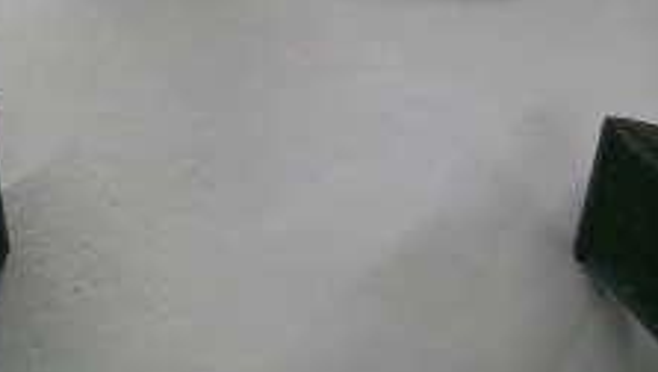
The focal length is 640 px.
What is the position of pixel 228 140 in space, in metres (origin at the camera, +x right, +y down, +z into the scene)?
(-0.017, -0.008, 0.105)

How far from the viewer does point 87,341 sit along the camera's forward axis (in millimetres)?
90

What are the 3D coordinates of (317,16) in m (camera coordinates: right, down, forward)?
(-0.002, -0.031, 0.118)

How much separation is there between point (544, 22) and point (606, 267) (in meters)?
0.053

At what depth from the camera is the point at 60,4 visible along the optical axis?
4.37 inches

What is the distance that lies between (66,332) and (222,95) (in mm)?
46

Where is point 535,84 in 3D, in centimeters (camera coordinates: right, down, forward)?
(3.6, -1.8, 11.8)

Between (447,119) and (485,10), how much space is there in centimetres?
2.6

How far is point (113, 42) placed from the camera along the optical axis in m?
0.109

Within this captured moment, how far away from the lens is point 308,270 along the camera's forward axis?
0.099 m

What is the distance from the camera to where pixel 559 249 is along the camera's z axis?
0.349ft

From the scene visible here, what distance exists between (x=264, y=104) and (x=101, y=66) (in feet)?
0.096

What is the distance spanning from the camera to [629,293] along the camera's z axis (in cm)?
8.7

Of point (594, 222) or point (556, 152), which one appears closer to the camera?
point (594, 222)

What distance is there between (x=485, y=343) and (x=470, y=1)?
0.209ft

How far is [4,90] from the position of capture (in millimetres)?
103

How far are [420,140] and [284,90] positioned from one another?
25 mm

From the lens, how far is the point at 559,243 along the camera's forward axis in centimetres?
10.7

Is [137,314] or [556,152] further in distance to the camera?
[556,152]

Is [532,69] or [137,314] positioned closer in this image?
[137,314]

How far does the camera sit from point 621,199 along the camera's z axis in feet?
0.286
